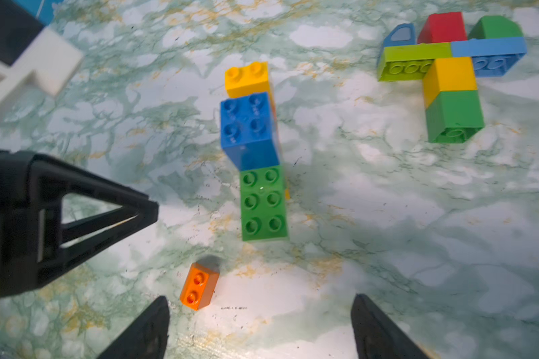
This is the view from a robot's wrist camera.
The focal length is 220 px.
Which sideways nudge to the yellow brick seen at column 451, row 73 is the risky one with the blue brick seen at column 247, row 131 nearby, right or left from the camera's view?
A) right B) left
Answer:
B)
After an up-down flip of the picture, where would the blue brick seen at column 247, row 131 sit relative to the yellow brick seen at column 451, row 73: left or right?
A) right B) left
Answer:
B)
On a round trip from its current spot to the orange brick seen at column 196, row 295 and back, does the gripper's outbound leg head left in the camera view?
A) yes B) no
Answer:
A)
